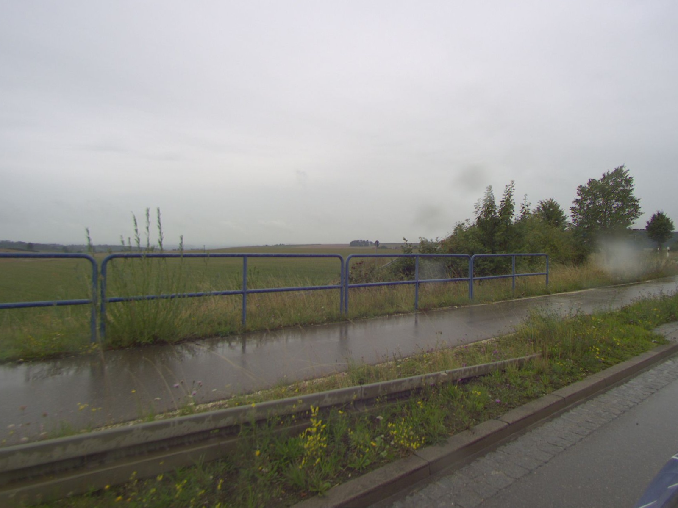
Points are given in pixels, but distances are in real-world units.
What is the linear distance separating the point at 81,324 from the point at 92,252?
36.4 inches

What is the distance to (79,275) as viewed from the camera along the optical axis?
5.16 meters

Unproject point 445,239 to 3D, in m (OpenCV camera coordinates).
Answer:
(5.36, -0.70, 21.06)

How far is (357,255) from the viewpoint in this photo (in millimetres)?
8132

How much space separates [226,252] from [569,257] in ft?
75.5

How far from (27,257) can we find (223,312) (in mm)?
2957

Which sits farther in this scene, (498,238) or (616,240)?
(616,240)

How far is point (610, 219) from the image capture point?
83.9ft

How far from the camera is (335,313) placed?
780cm

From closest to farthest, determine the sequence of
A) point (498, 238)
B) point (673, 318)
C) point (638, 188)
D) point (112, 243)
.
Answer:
point (112, 243), point (673, 318), point (498, 238), point (638, 188)

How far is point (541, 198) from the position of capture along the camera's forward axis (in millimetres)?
46258

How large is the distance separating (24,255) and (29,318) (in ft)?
4.18

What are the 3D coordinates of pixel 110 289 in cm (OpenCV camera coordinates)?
(-286, 43, 533)

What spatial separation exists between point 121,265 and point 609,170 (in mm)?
29778

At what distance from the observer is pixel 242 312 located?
304 inches

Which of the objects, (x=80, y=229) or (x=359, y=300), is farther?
(x=359, y=300)

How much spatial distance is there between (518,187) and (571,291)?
4.25 metres

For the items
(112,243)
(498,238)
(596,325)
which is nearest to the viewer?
(112,243)

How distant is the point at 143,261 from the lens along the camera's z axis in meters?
5.90

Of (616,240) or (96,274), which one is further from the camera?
(616,240)

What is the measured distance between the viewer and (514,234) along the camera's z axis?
1602 cm

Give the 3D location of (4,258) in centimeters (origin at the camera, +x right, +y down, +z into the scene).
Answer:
(-390, 4, 500)

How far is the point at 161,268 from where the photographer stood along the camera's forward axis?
602 centimetres
